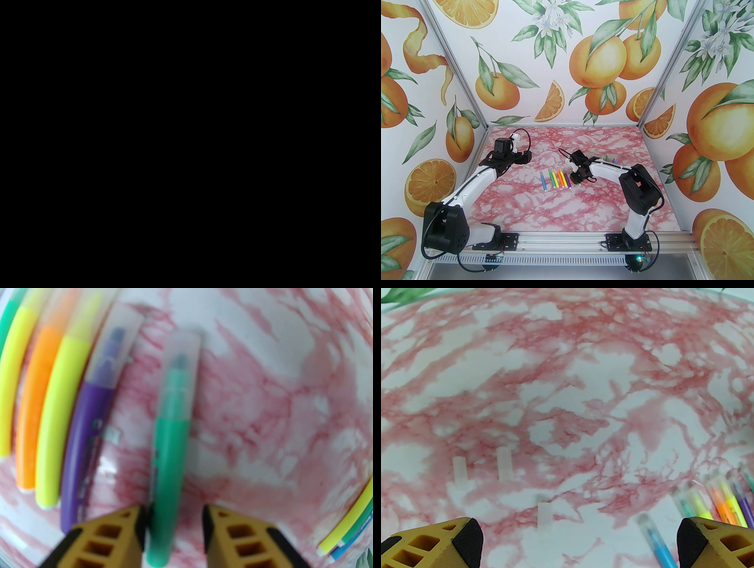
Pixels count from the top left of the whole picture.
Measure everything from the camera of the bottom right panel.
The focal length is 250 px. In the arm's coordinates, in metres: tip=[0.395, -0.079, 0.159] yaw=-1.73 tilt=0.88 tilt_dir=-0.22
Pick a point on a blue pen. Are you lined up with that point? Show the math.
Blue pen: pixel (664, 553)
Spot straight below the gripper: (554, 519)
Gap right in the image ≈ 0.118 m
Gap up in the image ≈ -0.047 m
Image right, in the arm's axes = (cos(yaw), sin(yaw)) = (cos(-1.73), sin(-1.73)) = (-0.159, -0.987)
Image up, in the arm's axes = (-sin(yaw), cos(yaw)) = (0.987, -0.159)
Move = gap right × image right + gap up × image up = 0.118 × (-0.159, -0.987) + (-0.047) × (0.987, -0.159) = (-0.065, -0.109) m
New position = tip + move = (0.395, -0.079) + (-0.065, -0.109) = (0.330, -0.188) m
Length of the move = √((-0.065)² + (-0.109)²) = 0.127 m
Lined up (within 0.02 m)? 0.127 ≥ 0.02, so no
